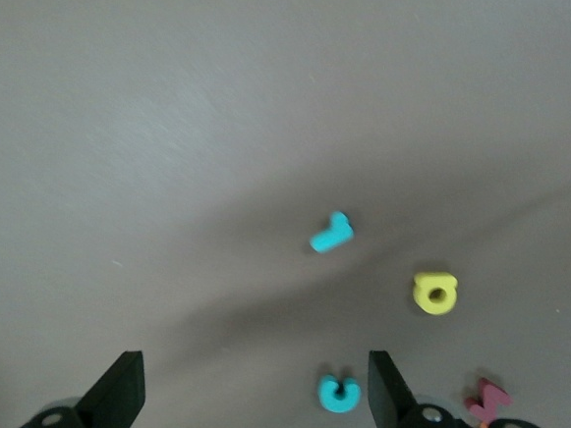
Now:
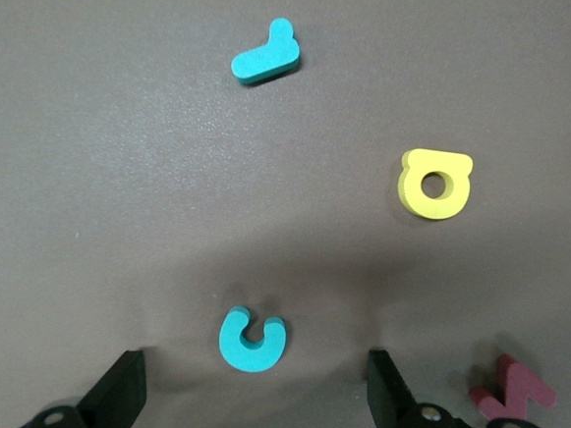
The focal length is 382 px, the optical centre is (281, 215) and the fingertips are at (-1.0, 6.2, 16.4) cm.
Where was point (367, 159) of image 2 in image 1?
[394, 281]
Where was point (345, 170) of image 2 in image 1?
[381, 289]
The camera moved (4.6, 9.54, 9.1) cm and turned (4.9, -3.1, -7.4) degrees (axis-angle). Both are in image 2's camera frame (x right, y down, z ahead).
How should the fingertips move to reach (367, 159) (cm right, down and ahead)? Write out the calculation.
In image 1: (394, 281)
Lens distortion: small
Corrected for the turn = (394, 281) rotated by (-4.9, 3.1, 7.4) degrees = (407, 333)
Parallax in y = 333 - 159 = 174 px
Pixels from centre = 333 - 215 = 118 px
Depth = (focal length * move down - pixels from centre * move ahead) / parallax = (382 * 9.54 - 118 * 9.1) / 174 = (3644.28 - 1073.8) / 174 = 2570.48 / 174 = 14.8 cm
Right of the camera = (x - centre x) * depth / focal length = (367 - 281) * 14.8 / 382 = 3.3 cm
Down from the camera = (y - centre y) * depth / focal length = (159 - 215) * 14.8 / 382 = -2.2 cm
From the fingertips = (right, down, depth) - fingertips = (3.3, -2.2, 14.8) - (-1.0, 6.2, 16.4) = (4.3, -8.4, -1.6) cm
Between the fingers? no
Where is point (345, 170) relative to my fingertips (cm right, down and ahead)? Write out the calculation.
In image 1: (381, 289)
Lens distortion: small
Corrected for the turn = (381, 289) rotated by (-4.9, 3.1, 7.4) degrees = (393, 339)
Parallax in y = 339 - 170 = 169 px
Pixels from centre = 339 - 215 = 124 px
Depth = (focal length * move down - pixels from centre * move ahead) / parallax = (382 * 9.54 - 124 * 9.1) / 169 = (3644.28 - 1128.4) / 169 = 2515.88 / 169 = 14.9 cm
Right of the camera = (x - centre x) * depth / focal length = (345 - 281) * 14.9 / 382 = 2.5 cm
Down from the camera = (y - centre y) * depth / focal length = (170 - 215) * 14.9 / 382 = -1.8 cm
From the fingertips = (right, down, depth) - fingertips = (2.5, -1.8, 14.9) - (-1.0, 6.2, 16.4) = (3.5, -8.0, -1.5) cm
Between the fingers? no
